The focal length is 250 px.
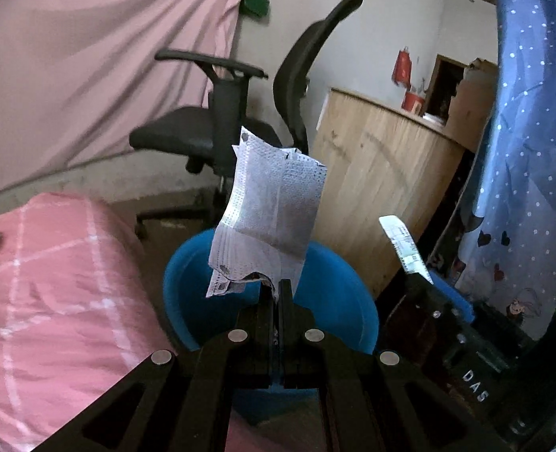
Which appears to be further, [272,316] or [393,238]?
[393,238]

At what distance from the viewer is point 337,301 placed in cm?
34.9

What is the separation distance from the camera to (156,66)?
74.8 cm

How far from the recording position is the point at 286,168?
0.411ft

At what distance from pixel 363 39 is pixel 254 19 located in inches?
41.20

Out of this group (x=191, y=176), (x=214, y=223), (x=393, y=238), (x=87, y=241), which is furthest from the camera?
(x=191, y=176)

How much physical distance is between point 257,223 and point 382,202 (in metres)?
0.528

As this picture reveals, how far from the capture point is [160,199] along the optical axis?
1.134 meters

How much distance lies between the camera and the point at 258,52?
1.031m

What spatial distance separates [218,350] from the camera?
0.069 meters

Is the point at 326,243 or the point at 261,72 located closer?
the point at 261,72

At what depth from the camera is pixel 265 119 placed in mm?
1306

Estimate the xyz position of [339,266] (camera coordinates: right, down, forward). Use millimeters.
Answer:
(92, 61, 354)

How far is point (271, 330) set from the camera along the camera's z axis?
8.6 cm

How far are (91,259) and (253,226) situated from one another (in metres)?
0.179

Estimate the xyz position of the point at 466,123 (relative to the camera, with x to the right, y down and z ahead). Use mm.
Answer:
(398, -213, 363)

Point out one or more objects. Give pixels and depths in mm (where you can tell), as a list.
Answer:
- pink bed (52, 314)
- blue basin (334, 297): 357 mm
- grey dotted paper wrapper (268, 210): 128 mm

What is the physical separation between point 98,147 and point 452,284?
3.952 feet
